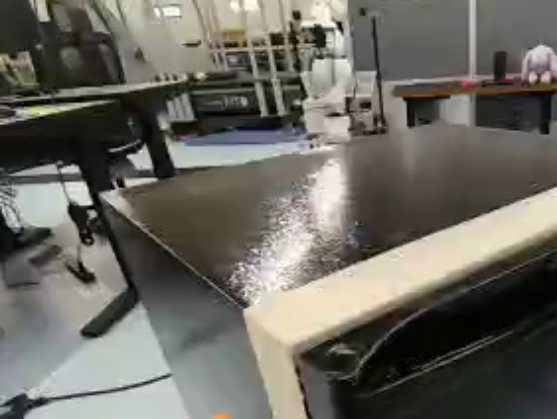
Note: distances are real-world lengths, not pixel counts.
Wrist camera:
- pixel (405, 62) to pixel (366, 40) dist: 29cm
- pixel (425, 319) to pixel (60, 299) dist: 248cm
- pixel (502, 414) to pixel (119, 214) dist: 35cm
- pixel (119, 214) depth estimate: 45cm
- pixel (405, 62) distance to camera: 335cm
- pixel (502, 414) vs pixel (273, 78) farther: pixel (273, 78)
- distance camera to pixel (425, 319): 20cm
